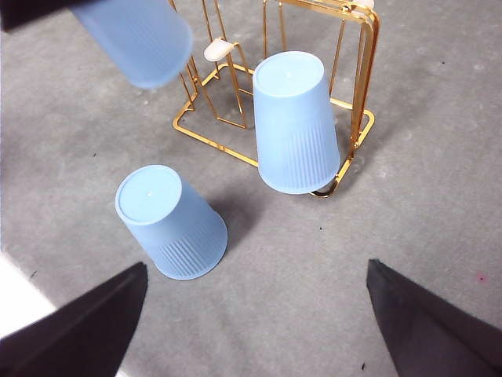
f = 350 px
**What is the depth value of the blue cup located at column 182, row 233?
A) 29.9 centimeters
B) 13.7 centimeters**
A

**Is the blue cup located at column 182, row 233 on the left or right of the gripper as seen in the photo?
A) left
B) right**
A

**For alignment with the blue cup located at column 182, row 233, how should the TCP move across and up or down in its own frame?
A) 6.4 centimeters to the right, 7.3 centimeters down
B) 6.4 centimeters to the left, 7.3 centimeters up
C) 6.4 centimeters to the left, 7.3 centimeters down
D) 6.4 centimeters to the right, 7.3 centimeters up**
C

